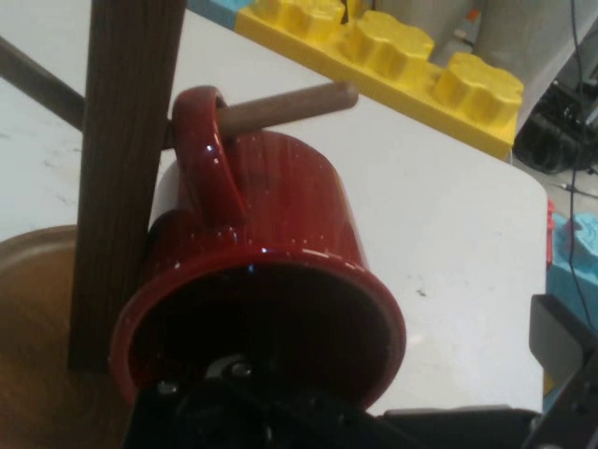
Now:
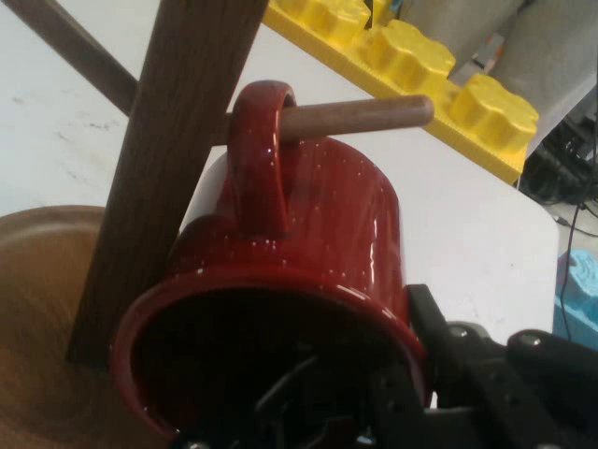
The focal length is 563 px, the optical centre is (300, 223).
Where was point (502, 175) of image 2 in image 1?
[491, 150]
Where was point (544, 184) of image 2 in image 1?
[548, 154]
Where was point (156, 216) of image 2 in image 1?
[123, 221]
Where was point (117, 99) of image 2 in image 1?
[70, 119]
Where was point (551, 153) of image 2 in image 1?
[550, 122]
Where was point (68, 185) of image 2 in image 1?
[58, 208]
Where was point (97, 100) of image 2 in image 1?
hidden
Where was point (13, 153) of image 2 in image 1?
[3, 185]
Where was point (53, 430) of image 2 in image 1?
[61, 431]
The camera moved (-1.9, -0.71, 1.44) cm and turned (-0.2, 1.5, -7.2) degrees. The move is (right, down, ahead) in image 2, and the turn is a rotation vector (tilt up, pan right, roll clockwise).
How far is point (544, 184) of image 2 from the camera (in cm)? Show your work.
Match in image 1: (548, 154)
Lens distortion: small
With the camera's turn undone = (548, 154) rotated by (0.2, -1.5, 7.2) degrees = (537, 183)
Shift in x = 537 - 544 = -7 px, too small to triangulate
Depth: about 184.8 cm
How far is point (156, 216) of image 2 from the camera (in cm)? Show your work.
Match in image 1: (123, 221)
Lens distortion: small
With the camera's turn undone = (123, 221) rotated by (0.2, -1.5, 7.2) degrees = (108, 196)
Shift in x = 108 - 156 = -48 px
Pixels from centre = 108 - 300 = -192 px
Depth = (focal length * move right - pixels from centre * move ahead) / shift = (563 * (-1.9) - (-192) * 1.44) / (-48) = (-1069.7 - (-276.48)) / (-48) = -793.22 / (-48) = 16.5 cm
